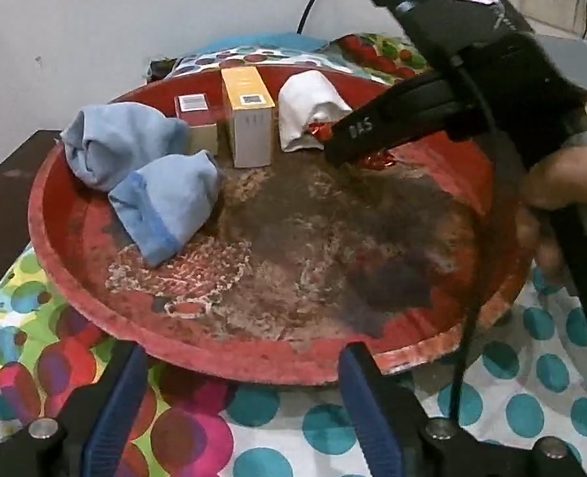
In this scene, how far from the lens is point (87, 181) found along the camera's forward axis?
24.6 centimetres

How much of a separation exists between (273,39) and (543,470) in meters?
0.511

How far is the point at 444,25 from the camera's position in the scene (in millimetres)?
138

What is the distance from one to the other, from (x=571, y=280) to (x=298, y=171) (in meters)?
0.207

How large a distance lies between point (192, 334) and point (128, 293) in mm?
46

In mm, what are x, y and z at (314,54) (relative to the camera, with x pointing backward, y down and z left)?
(-451, -218, -29)

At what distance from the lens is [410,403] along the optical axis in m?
0.087

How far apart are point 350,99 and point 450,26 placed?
0.244 meters

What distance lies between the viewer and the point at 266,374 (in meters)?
0.138

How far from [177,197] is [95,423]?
0.159m

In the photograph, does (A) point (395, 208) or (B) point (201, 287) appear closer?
(B) point (201, 287)

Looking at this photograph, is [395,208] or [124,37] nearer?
[395,208]

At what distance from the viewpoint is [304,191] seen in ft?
0.938

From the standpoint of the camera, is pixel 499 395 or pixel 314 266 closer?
pixel 499 395

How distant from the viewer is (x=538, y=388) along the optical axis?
7.02 inches

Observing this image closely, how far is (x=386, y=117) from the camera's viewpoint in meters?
0.168

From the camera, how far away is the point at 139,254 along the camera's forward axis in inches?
9.01

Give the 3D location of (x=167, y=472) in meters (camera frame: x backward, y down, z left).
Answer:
(-0.142, 0.097, 0.049)

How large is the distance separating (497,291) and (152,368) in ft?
0.552

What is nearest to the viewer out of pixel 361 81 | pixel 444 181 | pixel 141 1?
pixel 444 181

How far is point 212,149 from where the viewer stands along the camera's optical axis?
1.012 ft

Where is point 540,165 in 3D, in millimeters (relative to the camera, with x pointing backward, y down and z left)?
(-139, -28, -99)

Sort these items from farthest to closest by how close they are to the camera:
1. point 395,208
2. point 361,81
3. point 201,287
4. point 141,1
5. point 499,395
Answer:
point 141,1, point 361,81, point 395,208, point 201,287, point 499,395
